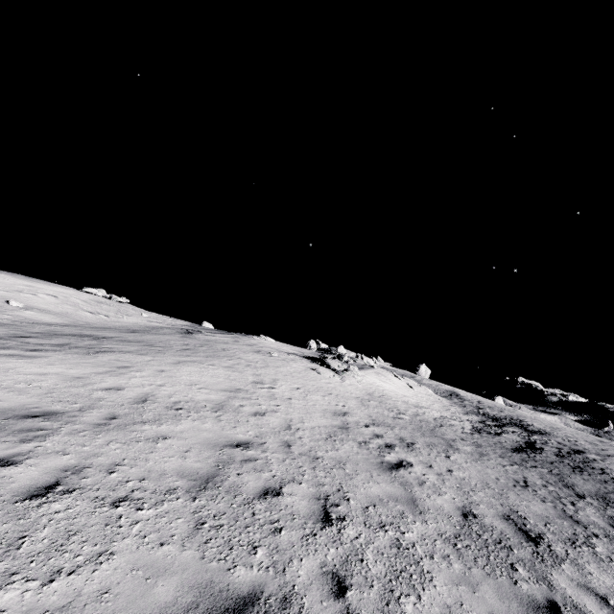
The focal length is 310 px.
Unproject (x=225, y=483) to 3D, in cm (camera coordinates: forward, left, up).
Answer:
(543, 143, -312)

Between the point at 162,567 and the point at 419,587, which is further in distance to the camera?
the point at 419,587

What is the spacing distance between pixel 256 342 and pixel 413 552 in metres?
19.3

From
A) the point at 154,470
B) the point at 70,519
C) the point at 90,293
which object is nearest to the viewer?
the point at 70,519

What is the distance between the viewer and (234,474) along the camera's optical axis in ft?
19.0

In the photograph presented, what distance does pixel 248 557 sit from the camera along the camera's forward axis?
12.7ft

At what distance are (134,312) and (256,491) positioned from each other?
76.8 feet

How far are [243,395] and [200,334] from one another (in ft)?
38.4

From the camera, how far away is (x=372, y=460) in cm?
800

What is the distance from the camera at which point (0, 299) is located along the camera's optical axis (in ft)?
50.9

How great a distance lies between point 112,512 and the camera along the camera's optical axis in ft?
13.5

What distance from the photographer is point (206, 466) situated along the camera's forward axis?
19.1ft

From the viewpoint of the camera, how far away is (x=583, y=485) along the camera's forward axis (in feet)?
32.0

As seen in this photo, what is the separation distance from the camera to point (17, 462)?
15.4 feet

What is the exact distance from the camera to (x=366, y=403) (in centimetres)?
1427

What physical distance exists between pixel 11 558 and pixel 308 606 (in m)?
3.14

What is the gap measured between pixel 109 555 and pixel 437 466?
8.09 m

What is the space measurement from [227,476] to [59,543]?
103 inches

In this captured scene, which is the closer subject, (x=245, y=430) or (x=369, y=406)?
(x=245, y=430)

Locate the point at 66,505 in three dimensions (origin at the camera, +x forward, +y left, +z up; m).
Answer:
(4.04, 3.16, -2.61)

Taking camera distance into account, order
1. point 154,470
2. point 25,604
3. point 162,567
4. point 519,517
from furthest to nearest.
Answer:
1. point 519,517
2. point 154,470
3. point 162,567
4. point 25,604

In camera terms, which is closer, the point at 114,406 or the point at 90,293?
the point at 114,406

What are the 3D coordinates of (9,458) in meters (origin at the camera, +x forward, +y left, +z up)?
(4.75, 4.61, -2.34)
